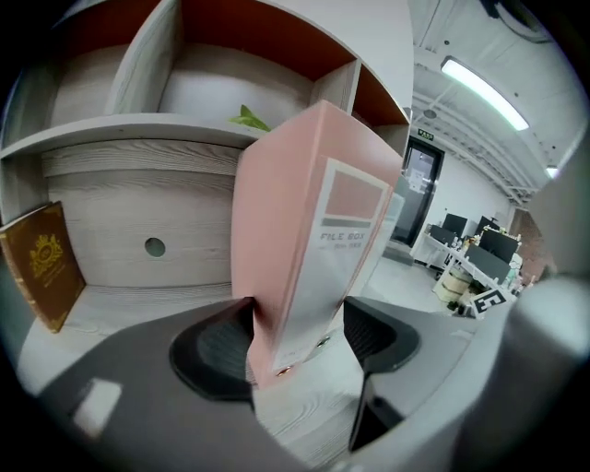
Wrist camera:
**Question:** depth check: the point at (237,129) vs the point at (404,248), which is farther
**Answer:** the point at (404,248)

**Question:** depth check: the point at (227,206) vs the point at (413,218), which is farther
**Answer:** the point at (413,218)

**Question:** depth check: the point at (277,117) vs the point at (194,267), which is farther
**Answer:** the point at (194,267)

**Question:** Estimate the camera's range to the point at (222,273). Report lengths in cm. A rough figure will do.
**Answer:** 33 cm

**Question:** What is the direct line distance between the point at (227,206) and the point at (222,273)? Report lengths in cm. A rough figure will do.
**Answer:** 18 cm

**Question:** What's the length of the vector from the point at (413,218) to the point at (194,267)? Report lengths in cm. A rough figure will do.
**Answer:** 377 cm

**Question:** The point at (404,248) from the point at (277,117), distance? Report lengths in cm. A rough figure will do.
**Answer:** 368 cm

